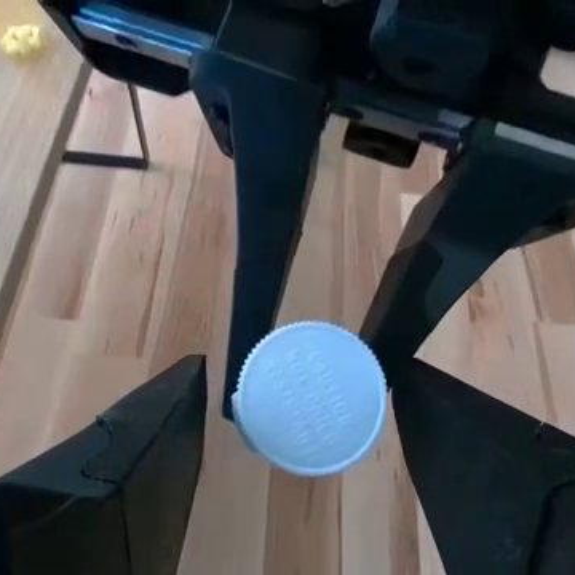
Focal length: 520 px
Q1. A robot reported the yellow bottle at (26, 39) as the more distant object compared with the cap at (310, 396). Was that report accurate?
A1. yes

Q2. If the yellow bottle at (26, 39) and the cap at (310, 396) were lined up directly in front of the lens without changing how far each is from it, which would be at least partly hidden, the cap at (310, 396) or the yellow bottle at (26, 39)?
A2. the yellow bottle

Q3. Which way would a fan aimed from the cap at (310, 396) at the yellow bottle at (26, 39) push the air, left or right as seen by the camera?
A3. left

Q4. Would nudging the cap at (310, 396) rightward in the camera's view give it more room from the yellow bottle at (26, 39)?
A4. yes

